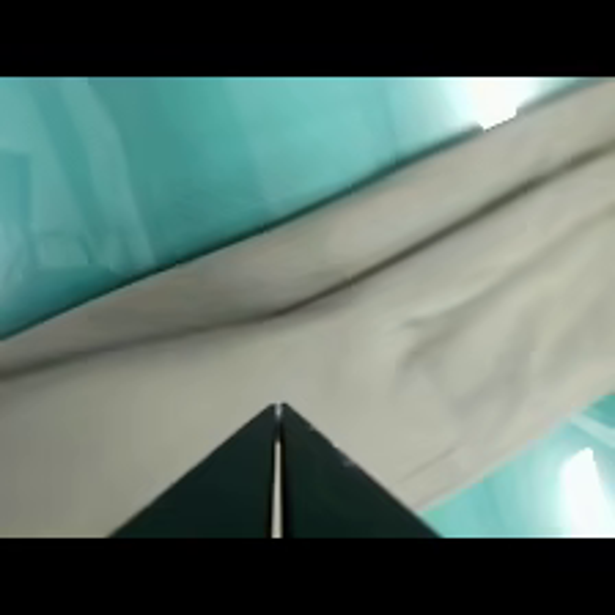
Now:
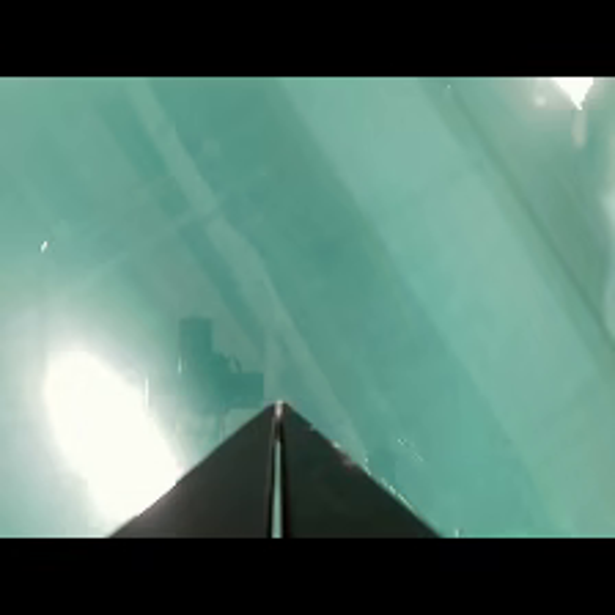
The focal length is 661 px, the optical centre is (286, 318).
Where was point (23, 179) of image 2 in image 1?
out of view
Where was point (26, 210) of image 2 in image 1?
out of view
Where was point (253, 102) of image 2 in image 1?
out of view
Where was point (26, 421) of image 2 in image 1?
out of view
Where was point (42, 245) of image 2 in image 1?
out of view
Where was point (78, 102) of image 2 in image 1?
out of view
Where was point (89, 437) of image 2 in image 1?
out of view
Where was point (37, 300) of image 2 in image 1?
out of view
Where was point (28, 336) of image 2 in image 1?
out of view
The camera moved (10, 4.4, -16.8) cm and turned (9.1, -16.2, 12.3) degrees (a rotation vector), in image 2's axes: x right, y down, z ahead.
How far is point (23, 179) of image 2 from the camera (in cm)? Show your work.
In image 1: out of view, so can't triangulate
Depth by eye ≈ 42.1 cm
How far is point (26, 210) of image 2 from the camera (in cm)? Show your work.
In image 1: out of view, so can't triangulate
Depth by eye ≈ 42.1 cm
